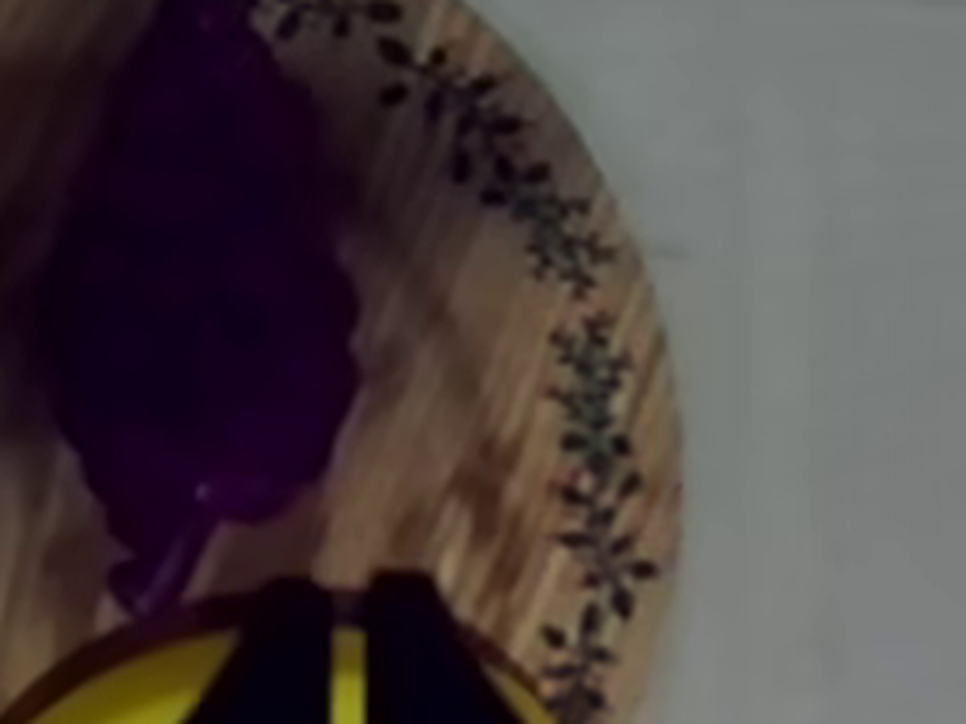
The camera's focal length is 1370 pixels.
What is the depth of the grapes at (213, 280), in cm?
27.6
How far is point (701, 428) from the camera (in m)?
0.339
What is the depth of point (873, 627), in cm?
36.4
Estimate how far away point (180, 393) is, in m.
0.253
